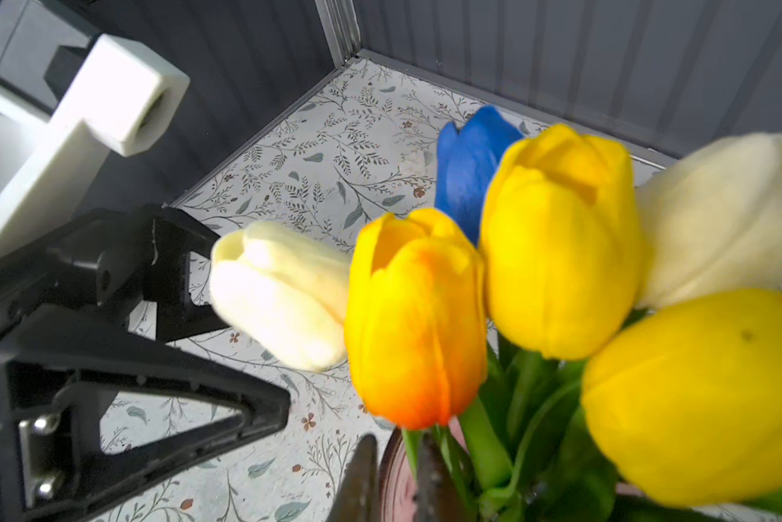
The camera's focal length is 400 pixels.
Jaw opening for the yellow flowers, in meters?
0.030 meters.
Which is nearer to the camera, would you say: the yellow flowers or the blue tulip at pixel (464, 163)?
The yellow flowers.
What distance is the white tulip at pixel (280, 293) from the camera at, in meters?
0.097 meters.
